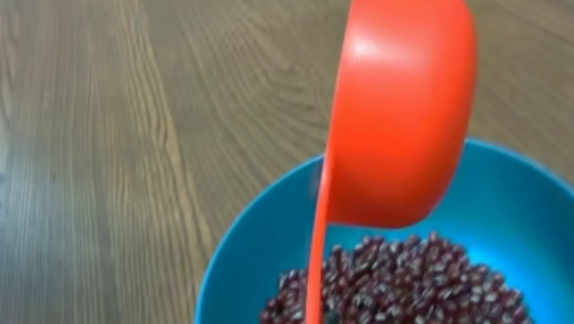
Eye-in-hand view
Q: Please compute the straight-line distance between the spot at (365, 96) and the spot at (0, 69). I need it in mm. Just the number.
A: 649
Q: Depth to the spot at (365, 96), please. I need it in mm. Just the number.
A: 109
Q: Length of the straight line joining the spot at (88, 24) and the spot at (198, 117)? I need it in mm. Just the number.
A: 284
Q: Which of these is closer to the viewer: the spot at (511, 69) or the spot at (405, 209)?
A: spot at (405, 209)
Q: What depth does the camera see the spot at (0, 69) at? I need it in mm. Just the number.
A: 645
Q: The spot at (88, 24) — depth? I need it in mm. Just the number.
A: 674
Q: Distance of the spot at (511, 69) relative to the spot at (72, 243)? I need it in mm. Just the number.
A: 381
